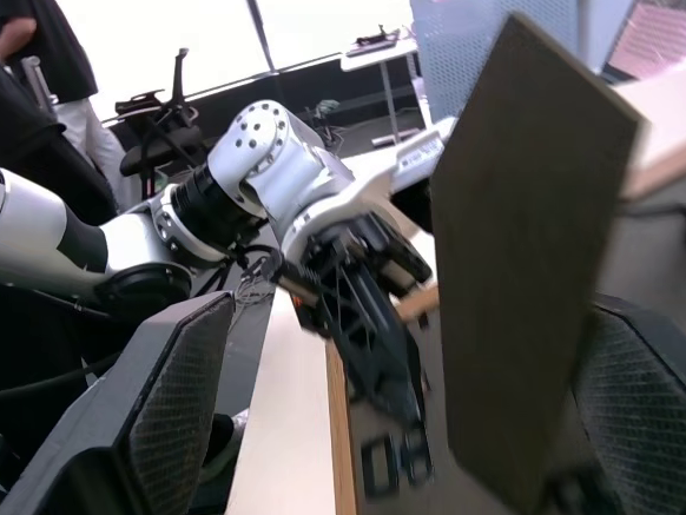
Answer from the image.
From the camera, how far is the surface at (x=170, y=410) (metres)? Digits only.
0.067
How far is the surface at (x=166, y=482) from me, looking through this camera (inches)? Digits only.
2.7
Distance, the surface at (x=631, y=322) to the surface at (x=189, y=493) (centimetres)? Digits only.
7.9
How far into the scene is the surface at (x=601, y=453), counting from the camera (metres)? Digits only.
0.082
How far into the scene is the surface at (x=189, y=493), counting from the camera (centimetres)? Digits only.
7.8
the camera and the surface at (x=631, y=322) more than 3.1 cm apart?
Yes.
